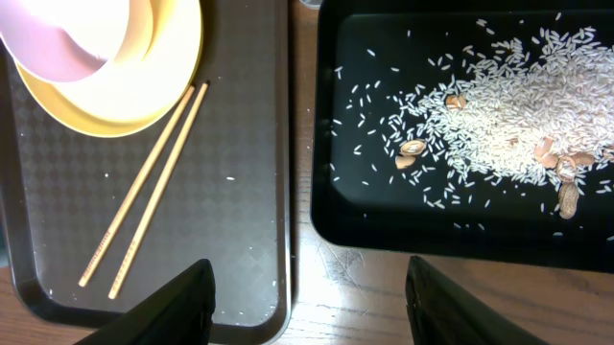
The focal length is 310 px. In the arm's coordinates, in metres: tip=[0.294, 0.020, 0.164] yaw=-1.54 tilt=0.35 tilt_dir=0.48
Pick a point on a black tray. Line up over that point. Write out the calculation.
Black tray: pixel (374, 216)
Going straight down, the gripper lands at: (337, 189)
Gap right in the image ≈ 0.031 m
Gap up in the image ≈ -0.022 m
Image right, in the arm's axes = (cos(yaw), sin(yaw)) = (cos(-1.54), sin(-1.54)) = (0.031, -1.000)
Image up, in the arm's axes = (-sin(yaw), cos(yaw)) = (1.000, 0.031)
Move = gap right × image right + gap up × image up = 0.031 × (0.031, -1.000) + (-0.022) × (1.000, 0.031) = (-0.021, -0.032) m
Goal = tip + move = (0.294, 0.020) + (-0.021, -0.032) = (0.273, -0.012) m
Length of the move = √((-0.021)² + (-0.032)²) = 0.038 m
Lined up already (within 0.02 m)? 0.038 ≥ 0.02, so no
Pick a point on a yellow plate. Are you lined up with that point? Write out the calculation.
Yellow plate: pixel (107, 105)
Going straight down, the gripper lands at: (337, 189)
Gap right in the image ≈ -0.214 m
Gap up in the image ≈ 0.072 m
Image right, in the arm's axes = (cos(yaw), sin(yaw)) = (cos(-1.54), sin(-1.54)) = (0.031, -1.000)
Image up, in the arm's axes = (-sin(yaw), cos(yaw)) = (1.000, 0.031)
Move = gap right × image right + gap up × image up = -0.214 × (0.031, -1.000) + 0.072 × (1.000, 0.031) = (0.065, 0.216) m
Goal = tip + move = (0.294, 0.020) + (0.065, 0.216) = (0.359, 0.236) m
Length of the move = √(0.065² + 0.216²) = 0.226 m
Lined up (within 0.02 m)? 0.226 ≥ 0.02, so no
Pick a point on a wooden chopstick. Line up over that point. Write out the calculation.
Wooden chopstick: pixel (160, 143)
Going straight down, the gripper lands at: (337, 189)
Gap right in the image ≈ -0.163 m
Gap up in the image ≈ 0.037 m
Image right, in the arm's axes = (cos(yaw), sin(yaw)) = (cos(-1.54), sin(-1.54)) = (0.031, -1.000)
Image up, in the arm's axes = (-sin(yaw), cos(yaw)) = (1.000, 0.031)
Move = gap right × image right + gap up × image up = -0.163 × (0.031, -1.000) + 0.037 × (1.000, 0.031) = (0.032, 0.164) m
Goal = tip + move = (0.294, 0.020) + (0.032, 0.164) = (0.326, 0.184) m
Length of the move = √(0.032² + 0.164²) = 0.167 m
Lined up already (within 0.02 m)? 0.167 ≥ 0.02, so no
